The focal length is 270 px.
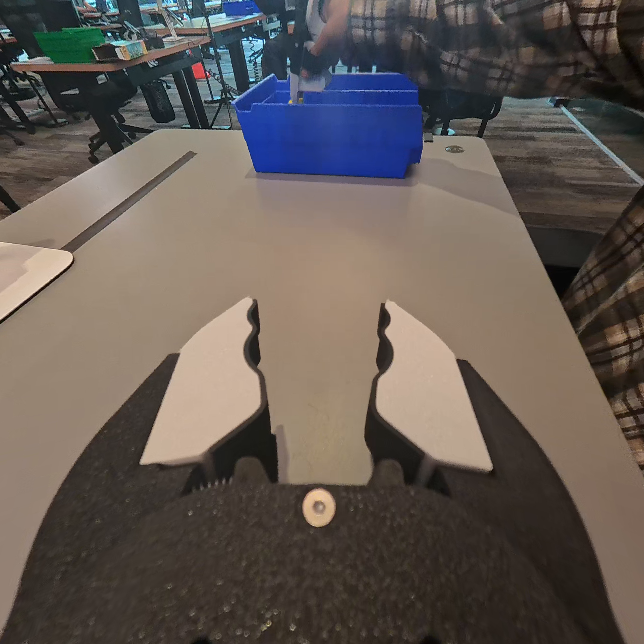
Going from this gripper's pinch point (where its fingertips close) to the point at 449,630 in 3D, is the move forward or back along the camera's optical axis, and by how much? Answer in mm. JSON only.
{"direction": "back", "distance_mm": 106}

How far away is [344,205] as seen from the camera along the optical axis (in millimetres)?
408

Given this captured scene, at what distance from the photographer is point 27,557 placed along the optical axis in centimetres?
16.1

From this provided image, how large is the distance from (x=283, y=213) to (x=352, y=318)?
0.222m

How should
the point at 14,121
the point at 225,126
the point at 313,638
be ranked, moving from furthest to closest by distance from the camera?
the point at 14,121
the point at 225,126
the point at 313,638

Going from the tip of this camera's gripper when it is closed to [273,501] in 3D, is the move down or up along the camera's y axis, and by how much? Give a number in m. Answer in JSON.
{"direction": "down", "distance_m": 0.043}

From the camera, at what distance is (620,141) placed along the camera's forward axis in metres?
2.355

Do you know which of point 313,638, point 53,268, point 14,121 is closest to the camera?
point 313,638

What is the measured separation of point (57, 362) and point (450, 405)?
329mm

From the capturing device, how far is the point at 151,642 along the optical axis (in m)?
0.036

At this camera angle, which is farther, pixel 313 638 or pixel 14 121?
pixel 14 121

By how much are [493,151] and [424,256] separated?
277.0 cm

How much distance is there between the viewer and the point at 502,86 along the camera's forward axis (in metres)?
0.360

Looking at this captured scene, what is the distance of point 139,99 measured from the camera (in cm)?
384.8

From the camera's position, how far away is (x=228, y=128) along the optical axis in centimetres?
289.4

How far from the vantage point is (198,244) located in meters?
0.357

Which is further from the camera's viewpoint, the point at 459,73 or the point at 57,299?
the point at 459,73

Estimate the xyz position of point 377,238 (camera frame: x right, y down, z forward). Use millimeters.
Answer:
(72, -109, 351)

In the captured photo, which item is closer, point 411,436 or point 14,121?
point 411,436

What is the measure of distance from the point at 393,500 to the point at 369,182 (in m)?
0.487

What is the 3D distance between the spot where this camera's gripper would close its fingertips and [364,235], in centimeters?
24.2

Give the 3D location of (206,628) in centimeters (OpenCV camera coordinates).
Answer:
(-1.6, 4.2, 3.7)

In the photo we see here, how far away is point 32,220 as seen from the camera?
0.412 meters

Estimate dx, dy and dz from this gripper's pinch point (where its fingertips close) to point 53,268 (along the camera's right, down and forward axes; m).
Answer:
(-0.326, -0.055, 0.185)

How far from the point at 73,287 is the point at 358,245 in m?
0.340

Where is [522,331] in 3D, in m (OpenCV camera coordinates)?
(0.186, 0.009, 0.250)

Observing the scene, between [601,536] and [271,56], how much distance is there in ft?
15.252
